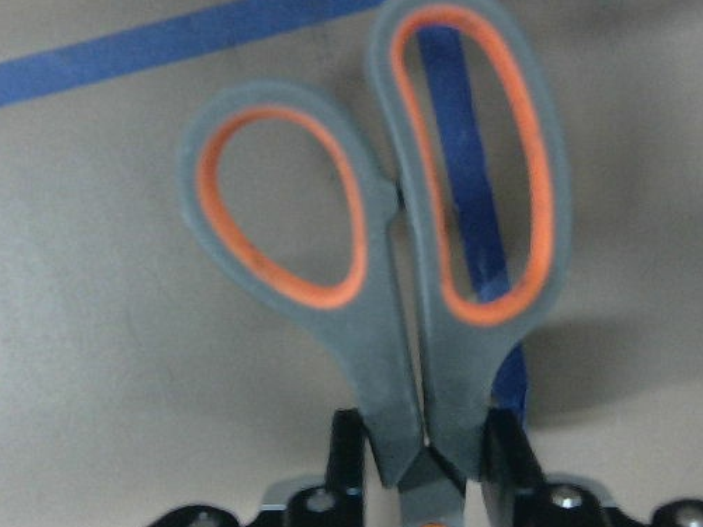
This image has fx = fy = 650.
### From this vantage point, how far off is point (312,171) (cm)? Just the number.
16.4

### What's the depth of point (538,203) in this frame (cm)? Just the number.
15.3

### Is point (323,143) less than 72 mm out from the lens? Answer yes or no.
No

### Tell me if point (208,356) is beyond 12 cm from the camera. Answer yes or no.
Yes

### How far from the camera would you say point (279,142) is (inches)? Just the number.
6.4

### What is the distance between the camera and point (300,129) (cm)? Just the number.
16.2

